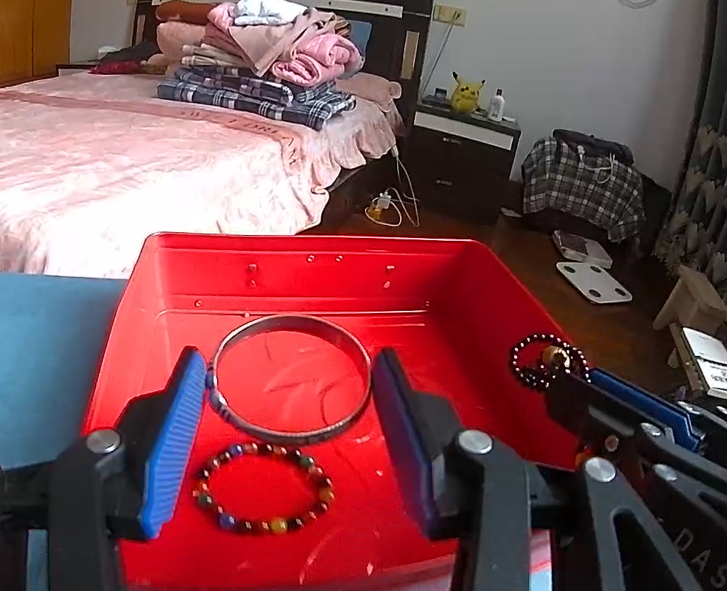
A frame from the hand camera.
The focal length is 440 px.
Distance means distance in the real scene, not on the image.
How far would I have to move to get from point (643, 190) to point (342, 505) in a straight line? Answer: 2245 mm
What distance is point (284, 141) from the camera at? Answer: 1040 mm
Does the gap between the lens and point (431, 189) exceed 1000 mm? (yes/no) Answer: Yes
